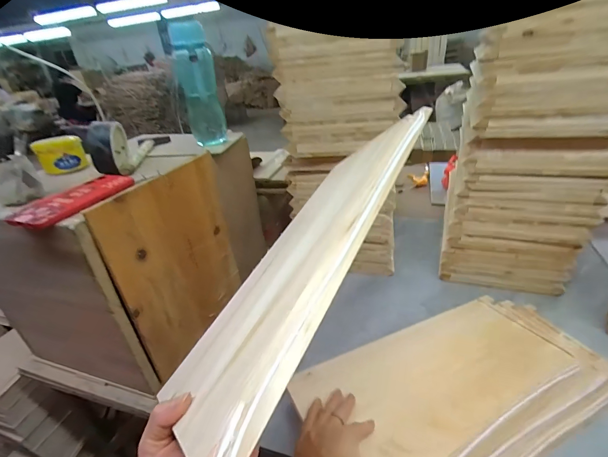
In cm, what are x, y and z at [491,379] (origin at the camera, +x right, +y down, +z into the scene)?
(29.1, 23.5, 49.3)

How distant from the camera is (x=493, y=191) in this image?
62.8 centimetres

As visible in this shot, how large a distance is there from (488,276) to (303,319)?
0.64 m

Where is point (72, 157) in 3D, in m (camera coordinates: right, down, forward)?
(-0.455, -0.140, 0.621)

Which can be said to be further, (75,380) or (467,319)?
(75,380)

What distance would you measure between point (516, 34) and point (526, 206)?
1.015 ft

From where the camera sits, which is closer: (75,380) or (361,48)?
(361,48)

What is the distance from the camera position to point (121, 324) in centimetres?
49.3

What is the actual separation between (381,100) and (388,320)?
456 millimetres

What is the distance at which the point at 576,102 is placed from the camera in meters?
0.51

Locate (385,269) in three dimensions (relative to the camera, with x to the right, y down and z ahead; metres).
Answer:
(0.206, 0.104, 0.797)

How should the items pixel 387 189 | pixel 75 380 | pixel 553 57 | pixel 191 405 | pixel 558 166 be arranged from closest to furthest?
pixel 191 405 < pixel 387 189 < pixel 553 57 < pixel 558 166 < pixel 75 380

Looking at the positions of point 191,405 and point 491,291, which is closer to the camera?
point 191,405

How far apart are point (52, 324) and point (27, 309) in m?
0.08

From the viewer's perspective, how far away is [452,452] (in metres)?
0.40

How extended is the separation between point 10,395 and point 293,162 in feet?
2.76

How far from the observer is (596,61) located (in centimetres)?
47.3

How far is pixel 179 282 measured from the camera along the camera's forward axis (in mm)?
589

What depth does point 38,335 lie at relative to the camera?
26.63 inches

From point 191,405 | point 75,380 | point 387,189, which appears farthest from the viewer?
point 75,380

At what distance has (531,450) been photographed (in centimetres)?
43.5

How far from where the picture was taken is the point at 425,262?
2.782ft

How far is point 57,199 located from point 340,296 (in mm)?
554
